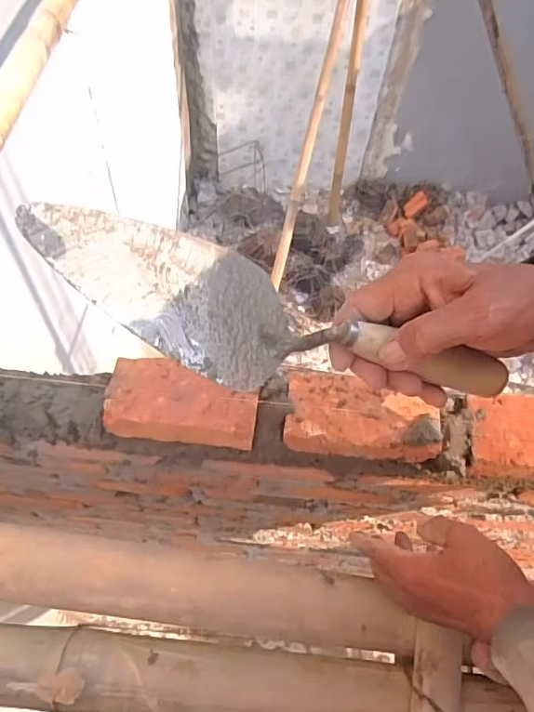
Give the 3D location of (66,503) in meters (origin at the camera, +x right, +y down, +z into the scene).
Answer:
(-0.299, 0.220, 0.799)

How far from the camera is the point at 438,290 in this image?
325 millimetres

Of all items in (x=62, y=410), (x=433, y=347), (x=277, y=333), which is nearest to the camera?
(x=433, y=347)

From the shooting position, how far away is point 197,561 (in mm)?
463

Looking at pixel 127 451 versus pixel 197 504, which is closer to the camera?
pixel 127 451

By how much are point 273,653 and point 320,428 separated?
0.202m

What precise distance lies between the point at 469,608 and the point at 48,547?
0.338 metres

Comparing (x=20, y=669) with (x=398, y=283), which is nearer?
(x=398, y=283)

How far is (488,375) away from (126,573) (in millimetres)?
329

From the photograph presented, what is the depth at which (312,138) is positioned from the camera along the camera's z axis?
2438 millimetres

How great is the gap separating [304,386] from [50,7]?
82.9cm

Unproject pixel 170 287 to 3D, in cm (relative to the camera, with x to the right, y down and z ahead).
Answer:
(-5.8, -4.1, 32.2)

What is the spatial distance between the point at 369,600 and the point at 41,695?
275 millimetres

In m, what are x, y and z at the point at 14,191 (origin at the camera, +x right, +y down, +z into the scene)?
(-0.577, -0.377, 1.224)

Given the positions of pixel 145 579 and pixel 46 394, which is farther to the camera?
pixel 46 394

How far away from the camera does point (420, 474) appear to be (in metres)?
0.575

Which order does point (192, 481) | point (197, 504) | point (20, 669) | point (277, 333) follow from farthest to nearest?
point (197, 504) → point (192, 481) → point (20, 669) → point (277, 333)

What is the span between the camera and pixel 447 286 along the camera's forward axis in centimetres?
32.3

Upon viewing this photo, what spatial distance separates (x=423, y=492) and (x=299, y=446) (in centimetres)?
17.8

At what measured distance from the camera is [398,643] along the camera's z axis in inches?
18.09

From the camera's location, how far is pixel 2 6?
1.248 metres

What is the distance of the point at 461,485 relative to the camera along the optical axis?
0.591m

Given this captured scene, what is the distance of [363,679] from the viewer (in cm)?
44.2
